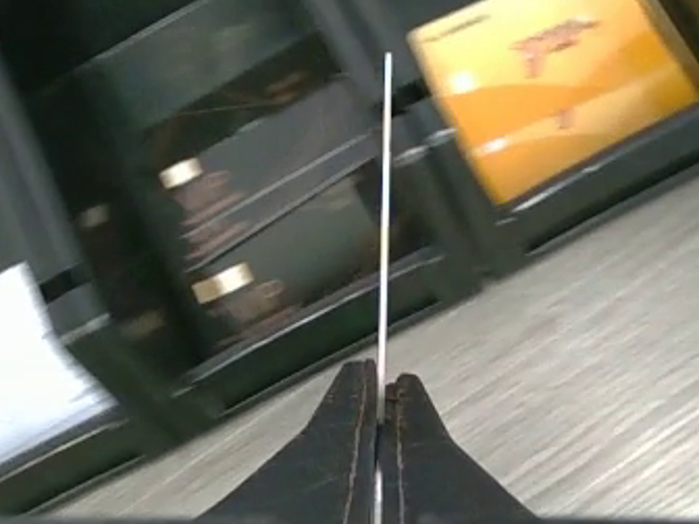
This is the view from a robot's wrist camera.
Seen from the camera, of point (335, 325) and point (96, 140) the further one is point (96, 140).
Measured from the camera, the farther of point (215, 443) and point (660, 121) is point (215, 443).
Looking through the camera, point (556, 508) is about 0.293 m away.
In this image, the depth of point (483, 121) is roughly 0.307 m.
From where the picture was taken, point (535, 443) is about 0.298 m away.
